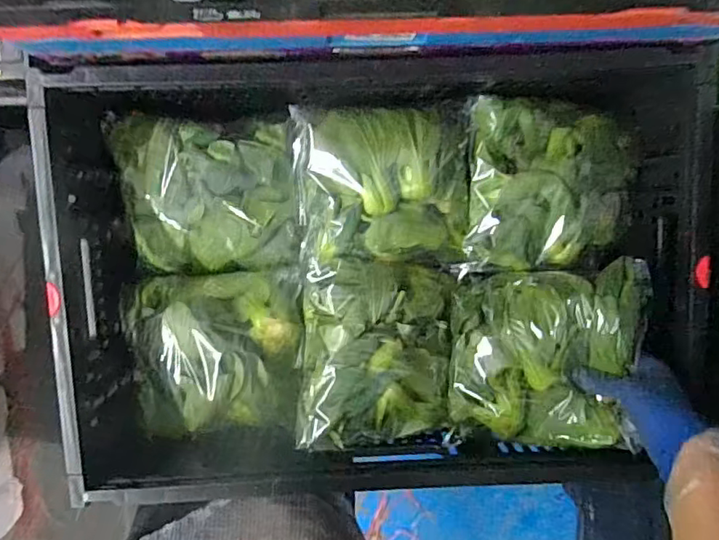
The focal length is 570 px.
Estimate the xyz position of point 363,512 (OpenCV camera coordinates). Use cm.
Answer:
(0.8, 50.4, 118.1)

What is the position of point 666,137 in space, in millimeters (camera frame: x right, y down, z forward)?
(291, -126, 533)

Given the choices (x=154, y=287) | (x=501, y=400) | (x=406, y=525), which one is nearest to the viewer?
(x=501, y=400)

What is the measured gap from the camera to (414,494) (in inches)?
47.24

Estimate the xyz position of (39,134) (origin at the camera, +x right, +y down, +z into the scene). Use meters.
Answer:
(-0.273, -0.116, 0.490)

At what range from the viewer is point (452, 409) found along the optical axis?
1.886ft

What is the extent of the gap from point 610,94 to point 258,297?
40.5cm

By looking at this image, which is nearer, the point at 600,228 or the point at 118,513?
the point at 600,228

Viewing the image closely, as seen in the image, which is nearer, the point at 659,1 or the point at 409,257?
the point at 659,1

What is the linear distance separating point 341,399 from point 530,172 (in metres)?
0.29

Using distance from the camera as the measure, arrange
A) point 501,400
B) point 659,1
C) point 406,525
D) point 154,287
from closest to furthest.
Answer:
point 659,1, point 501,400, point 154,287, point 406,525

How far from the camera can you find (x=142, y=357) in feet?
1.97

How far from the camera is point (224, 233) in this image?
59.2 cm

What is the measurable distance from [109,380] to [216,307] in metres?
0.14

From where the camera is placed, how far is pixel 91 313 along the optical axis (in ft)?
1.86

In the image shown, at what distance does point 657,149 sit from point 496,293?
0.677 feet

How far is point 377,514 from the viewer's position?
1.19m

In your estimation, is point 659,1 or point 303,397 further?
point 303,397

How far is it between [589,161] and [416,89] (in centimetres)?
18.6

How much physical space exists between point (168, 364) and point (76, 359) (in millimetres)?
87

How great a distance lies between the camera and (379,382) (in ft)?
1.85

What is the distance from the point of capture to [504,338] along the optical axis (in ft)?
1.79

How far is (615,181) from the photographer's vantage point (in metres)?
0.56
